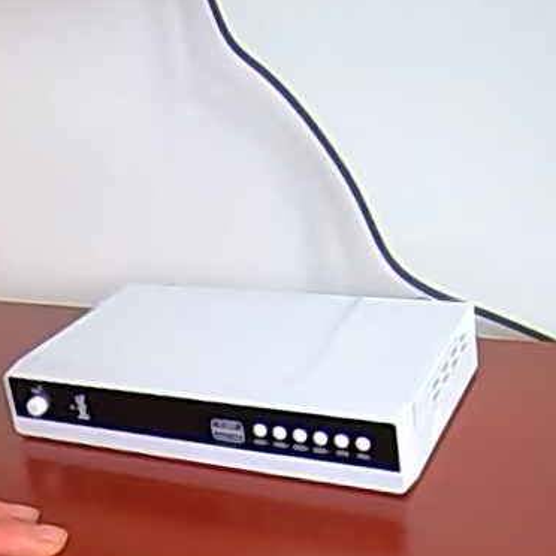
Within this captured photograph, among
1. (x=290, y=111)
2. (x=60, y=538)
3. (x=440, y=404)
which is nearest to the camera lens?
(x=60, y=538)

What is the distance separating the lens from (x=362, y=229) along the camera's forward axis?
0.60 m

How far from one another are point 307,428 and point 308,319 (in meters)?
0.15

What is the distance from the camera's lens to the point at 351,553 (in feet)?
1.35

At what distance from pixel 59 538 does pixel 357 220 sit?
303 mm

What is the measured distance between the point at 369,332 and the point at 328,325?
0.091 ft

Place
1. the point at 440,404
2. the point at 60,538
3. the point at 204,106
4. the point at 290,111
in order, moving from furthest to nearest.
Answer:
the point at 204,106
the point at 290,111
the point at 440,404
the point at 60,538

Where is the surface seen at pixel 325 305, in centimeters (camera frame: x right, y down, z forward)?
(2.8, 1.6, 53.2)

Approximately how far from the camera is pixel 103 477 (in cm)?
45.9

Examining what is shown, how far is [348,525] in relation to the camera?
408 mm

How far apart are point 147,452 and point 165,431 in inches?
0.79

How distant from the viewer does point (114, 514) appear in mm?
458

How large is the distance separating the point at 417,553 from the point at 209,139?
0.37m

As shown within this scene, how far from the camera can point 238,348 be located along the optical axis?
585 millimetres

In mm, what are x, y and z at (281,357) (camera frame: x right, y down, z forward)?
(2, 50, 567)

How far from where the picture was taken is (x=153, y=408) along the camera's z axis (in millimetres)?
433

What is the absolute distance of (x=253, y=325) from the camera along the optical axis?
0.57 metres

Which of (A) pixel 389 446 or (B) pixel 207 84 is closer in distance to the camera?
(A) pixel 389 446

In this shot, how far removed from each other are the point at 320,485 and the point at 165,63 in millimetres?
384

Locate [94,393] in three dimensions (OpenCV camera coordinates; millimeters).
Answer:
(-91, 57, 446)

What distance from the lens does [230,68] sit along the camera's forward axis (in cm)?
59.0

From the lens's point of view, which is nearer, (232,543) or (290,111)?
(232,543)
